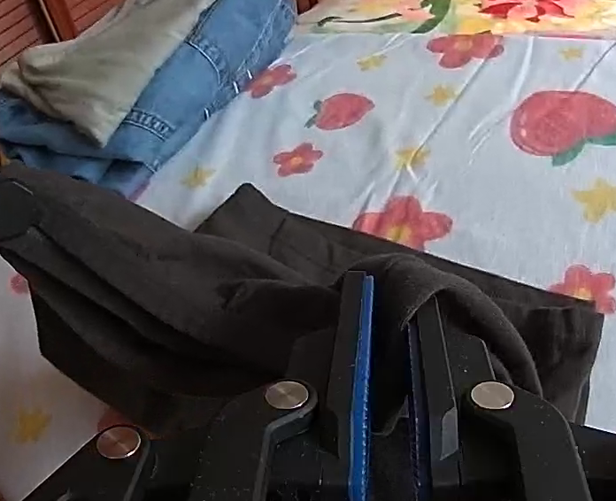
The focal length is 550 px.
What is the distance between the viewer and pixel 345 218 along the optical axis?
14.99 inches

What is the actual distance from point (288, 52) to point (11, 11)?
0.576 meters

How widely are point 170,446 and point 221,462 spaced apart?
0.045 ft

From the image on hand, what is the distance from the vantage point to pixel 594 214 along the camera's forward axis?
31.2 centimetres

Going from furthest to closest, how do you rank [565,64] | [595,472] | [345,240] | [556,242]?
[565,64], [345,240], [556,242], [595,472]

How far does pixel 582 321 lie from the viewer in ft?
0.840

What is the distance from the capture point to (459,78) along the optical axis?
1.484ft

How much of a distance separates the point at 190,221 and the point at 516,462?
1.257 feet

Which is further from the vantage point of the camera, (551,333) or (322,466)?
(551,333)

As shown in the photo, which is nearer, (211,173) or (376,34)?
(211,173)

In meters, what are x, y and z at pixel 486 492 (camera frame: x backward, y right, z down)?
(-0.072, 0.024, 0.036)

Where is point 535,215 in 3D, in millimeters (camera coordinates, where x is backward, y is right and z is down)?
(-328, 143, -19)

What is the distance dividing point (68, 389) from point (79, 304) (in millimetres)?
179

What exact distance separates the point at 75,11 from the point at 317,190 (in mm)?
743

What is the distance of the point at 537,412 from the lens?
0.247ft

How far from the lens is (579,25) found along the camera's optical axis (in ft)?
3.083

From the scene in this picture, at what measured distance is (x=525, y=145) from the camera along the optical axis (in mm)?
371

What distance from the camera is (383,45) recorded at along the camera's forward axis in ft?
1.751

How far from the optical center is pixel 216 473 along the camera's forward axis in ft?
0.234

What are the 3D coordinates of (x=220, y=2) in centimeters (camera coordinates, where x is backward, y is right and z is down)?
(-49.2, -9.0, -23.5)

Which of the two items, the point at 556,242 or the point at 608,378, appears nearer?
the point at 608,378

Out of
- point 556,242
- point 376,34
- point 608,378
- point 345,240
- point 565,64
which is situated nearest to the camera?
point 608,378

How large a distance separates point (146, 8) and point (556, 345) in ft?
1.494
